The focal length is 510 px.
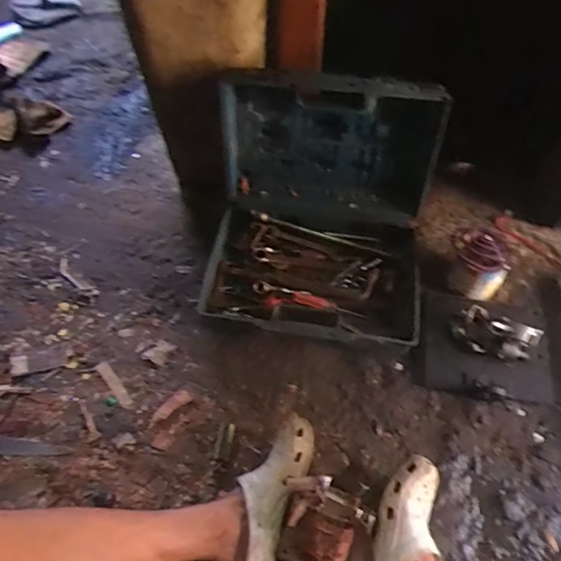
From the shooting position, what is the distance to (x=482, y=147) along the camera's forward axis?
1.435 meters

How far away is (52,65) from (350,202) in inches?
43.03

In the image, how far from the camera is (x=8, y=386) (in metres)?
0.965

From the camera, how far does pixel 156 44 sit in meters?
0.913

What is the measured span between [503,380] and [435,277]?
0.773 ft

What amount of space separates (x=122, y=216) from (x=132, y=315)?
0.849 feet

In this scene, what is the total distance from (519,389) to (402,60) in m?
0.893

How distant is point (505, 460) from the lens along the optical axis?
34.97 inches

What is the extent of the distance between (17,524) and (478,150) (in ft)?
4.515

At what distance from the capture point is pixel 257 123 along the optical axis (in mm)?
1017

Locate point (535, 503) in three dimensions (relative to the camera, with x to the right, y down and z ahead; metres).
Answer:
(0.419, 0.367, 0.842)

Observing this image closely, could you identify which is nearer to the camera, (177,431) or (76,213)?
(177,431)

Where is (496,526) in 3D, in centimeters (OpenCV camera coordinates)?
(34.9, 39.7, 82.8)

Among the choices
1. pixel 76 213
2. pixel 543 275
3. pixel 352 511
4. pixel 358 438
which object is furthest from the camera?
pixel 76 213

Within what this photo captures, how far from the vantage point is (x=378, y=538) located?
73.5cm

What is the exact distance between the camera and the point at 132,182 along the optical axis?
1287mm

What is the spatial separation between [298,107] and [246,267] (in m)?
0.336

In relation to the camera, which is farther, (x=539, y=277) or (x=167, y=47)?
(x=539, y=277)

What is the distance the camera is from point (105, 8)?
6.873ft

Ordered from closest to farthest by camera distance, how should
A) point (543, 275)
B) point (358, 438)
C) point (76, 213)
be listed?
point (358, 438) < point (543, 275) < point (76, 213)

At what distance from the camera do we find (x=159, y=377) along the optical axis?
38.34 inches

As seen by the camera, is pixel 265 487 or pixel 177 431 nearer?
pixel 265 487

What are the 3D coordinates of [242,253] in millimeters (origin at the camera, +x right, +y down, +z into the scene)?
(-79, -56, 1081)
